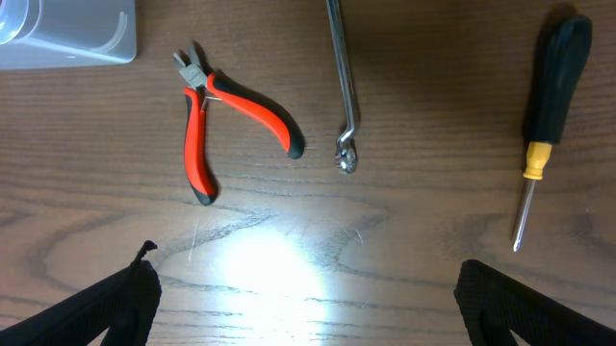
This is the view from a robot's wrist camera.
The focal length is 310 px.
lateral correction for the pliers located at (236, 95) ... Left
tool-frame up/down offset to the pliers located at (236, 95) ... Up 3 centimetres
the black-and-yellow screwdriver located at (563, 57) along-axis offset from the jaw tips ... 12 centimetres
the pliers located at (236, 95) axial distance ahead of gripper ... 14 centimetres
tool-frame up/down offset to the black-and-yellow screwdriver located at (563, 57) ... Up 6 centimetres
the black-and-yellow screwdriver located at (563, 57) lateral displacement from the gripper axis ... Right 15 centimetres
